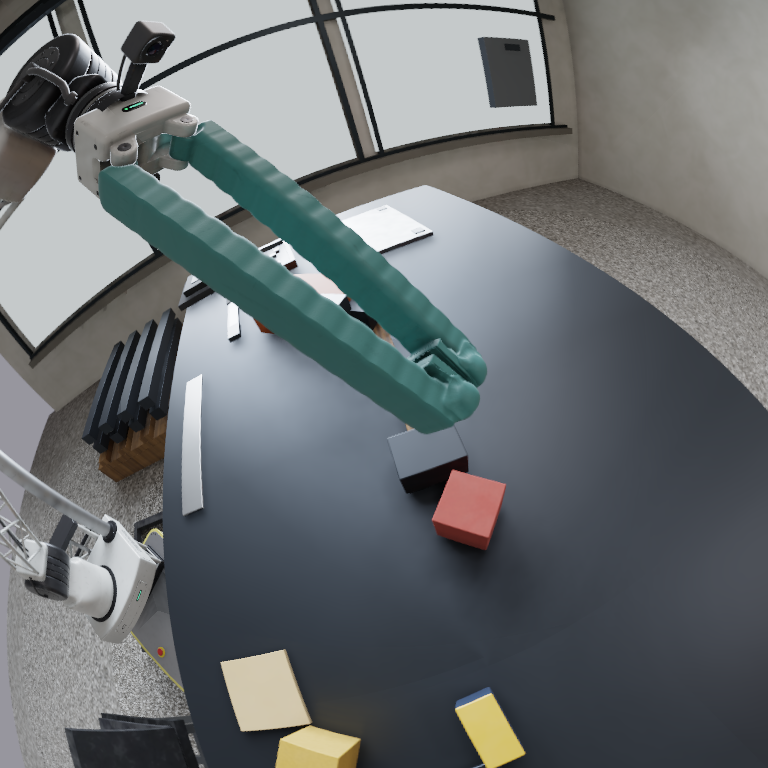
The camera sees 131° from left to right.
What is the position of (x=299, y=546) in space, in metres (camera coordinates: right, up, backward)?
(-0.142, -0.273, -0.506)

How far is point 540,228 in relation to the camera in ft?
8.760

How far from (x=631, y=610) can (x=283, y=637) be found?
0.525 metres

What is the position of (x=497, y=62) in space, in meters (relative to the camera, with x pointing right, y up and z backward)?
(1.105, 3.129, -2.049)

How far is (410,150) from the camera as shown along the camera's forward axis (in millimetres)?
2661

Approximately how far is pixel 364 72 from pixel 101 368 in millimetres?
4079

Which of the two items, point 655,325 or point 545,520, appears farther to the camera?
point 655,325

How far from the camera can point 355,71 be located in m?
2.002

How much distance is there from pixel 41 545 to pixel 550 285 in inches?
61.88

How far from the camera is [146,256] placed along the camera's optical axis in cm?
240.3

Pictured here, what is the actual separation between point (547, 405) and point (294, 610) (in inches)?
22.18

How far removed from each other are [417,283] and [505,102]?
124.51 inches

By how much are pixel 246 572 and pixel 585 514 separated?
0.570m

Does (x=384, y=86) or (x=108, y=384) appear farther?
(x=384, y=86)

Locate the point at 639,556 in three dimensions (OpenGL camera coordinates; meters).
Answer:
(0.385, -0.260, -0.354)

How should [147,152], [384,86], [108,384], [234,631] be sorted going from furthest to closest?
[384,86]
[108,384]
[234,631]
[147,152]

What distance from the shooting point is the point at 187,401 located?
2.683ft

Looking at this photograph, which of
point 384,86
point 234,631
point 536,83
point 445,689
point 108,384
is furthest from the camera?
point 536,83

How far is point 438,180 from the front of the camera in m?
3.065

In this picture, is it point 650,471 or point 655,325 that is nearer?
point 650,471

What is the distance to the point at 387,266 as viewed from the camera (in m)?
0.208

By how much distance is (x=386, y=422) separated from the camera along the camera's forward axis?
0.634 m

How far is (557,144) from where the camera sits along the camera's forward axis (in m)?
3.095
